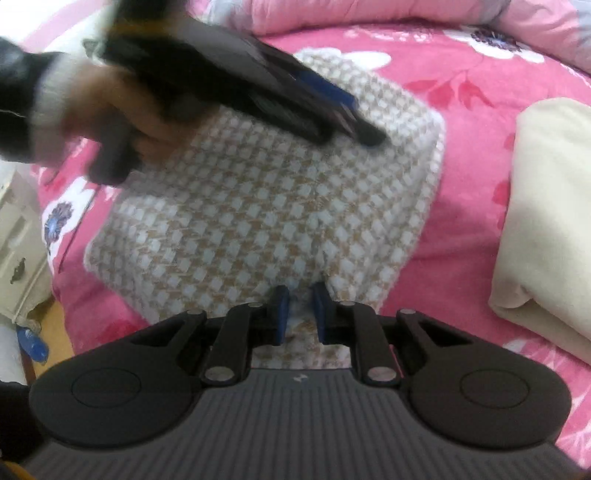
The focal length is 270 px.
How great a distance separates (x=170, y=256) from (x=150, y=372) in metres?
0.11

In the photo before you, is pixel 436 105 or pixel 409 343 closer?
pixel 409 343

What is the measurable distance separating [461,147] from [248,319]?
0.30m

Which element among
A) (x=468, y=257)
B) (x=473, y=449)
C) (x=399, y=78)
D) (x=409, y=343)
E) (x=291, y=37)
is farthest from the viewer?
(x=291, y=37)

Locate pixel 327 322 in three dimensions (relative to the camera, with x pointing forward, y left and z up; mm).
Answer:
(96, -13, -30)

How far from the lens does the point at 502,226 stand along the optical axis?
19.8 cm

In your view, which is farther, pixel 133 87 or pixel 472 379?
pixel 133 87

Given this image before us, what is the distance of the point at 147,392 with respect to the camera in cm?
4.9

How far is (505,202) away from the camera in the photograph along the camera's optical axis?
21.1cm

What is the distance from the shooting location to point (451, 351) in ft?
0.20

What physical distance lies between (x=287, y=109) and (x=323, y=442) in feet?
0.50

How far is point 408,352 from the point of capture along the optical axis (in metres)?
0.07

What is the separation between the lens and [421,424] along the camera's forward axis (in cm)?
4.2

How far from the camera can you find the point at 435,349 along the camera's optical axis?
63mm

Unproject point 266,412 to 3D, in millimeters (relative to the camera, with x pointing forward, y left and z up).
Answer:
(48, 4, -34)

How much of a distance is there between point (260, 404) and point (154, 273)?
12.8cm

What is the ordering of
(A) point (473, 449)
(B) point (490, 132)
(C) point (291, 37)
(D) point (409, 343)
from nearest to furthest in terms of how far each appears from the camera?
1. (A) point (473, 449)
2. (D) point (409, 343)
3. (B) point (490, 132)
4. (C) point (291, 37)

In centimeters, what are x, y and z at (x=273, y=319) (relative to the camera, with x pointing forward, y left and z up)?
(9.8, 0.5, -2.9)

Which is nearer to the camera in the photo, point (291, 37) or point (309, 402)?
point (309, 402)

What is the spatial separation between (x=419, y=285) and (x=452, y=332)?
0.435ft

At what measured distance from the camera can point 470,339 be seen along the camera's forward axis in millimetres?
65

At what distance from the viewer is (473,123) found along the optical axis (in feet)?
0.95

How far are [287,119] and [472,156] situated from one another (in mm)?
225
